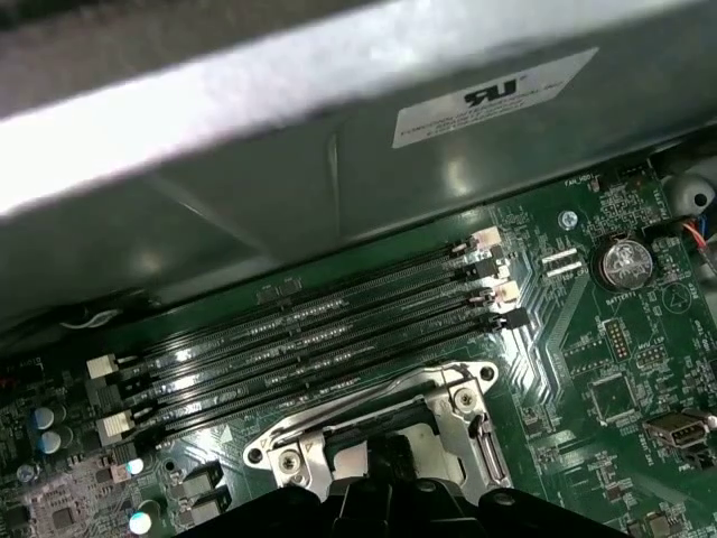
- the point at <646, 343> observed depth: 0.177 m.
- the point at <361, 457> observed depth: 0.158 m.
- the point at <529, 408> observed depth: 0.173 m.
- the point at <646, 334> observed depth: 0.177 m.
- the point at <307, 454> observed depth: 0.162 m.
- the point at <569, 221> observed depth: 0.177 m.
